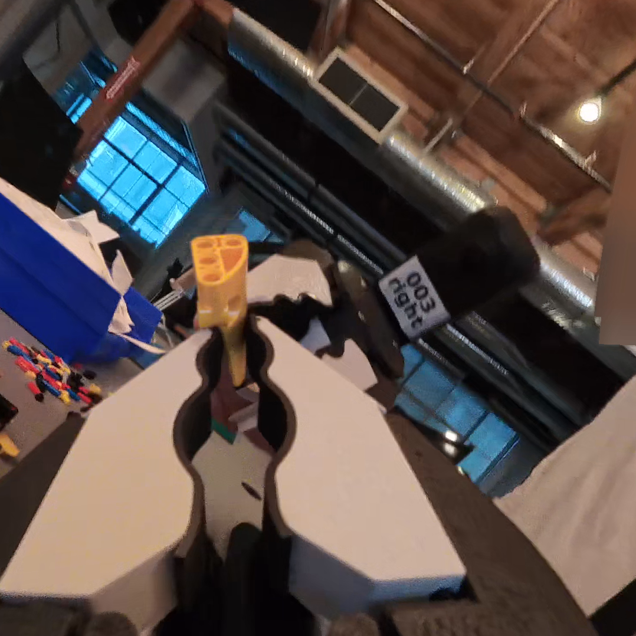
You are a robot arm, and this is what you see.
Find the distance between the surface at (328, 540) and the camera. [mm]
68
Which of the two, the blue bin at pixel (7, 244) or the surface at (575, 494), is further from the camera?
blue bin at pixel (7, 244)
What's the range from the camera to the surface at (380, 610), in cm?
6.1
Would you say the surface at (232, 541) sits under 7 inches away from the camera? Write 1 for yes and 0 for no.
0
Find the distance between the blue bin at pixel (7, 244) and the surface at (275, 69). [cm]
373.7
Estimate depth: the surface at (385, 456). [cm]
8.6
